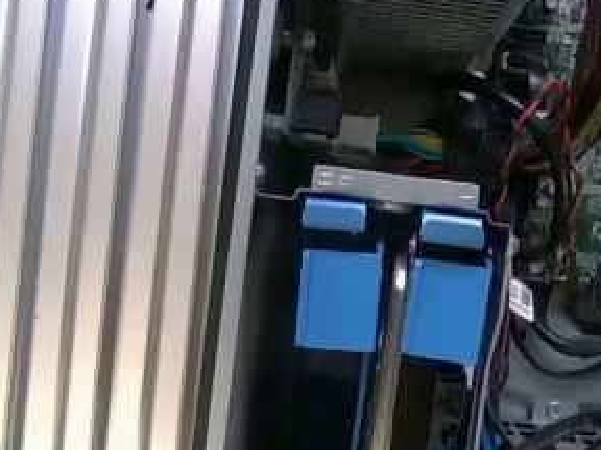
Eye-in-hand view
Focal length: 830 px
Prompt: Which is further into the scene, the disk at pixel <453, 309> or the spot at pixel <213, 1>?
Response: spot at pixel <213, 1>

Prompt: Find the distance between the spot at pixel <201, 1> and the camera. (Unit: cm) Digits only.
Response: 38

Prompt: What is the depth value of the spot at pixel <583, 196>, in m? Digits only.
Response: 0.35

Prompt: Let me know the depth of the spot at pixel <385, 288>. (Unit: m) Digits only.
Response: 0.22

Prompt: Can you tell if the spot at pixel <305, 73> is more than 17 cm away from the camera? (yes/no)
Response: Yes

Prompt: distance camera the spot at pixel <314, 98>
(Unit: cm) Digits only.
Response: 24

